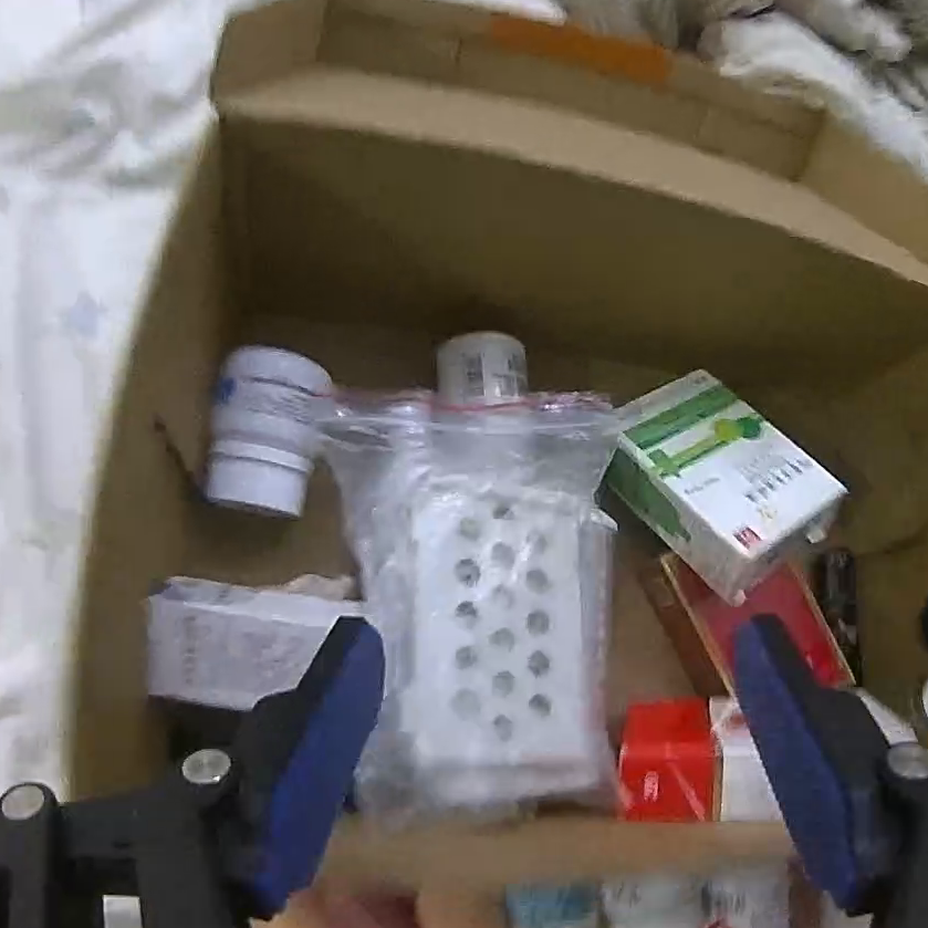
[INFO] closest between the cardboard box and the green-and-white carton: The cardboard box
[INFO] spatial distance the cardboard box seen at (446, 200) to the green-and-white carton seen at (722, 482): 130mm
[INFO] spatial distance the zip bag seen at (485, 588) to the white bottle seen at (263, 433): 83mm
[INFO] the green-and-white carton measured width: 81mm
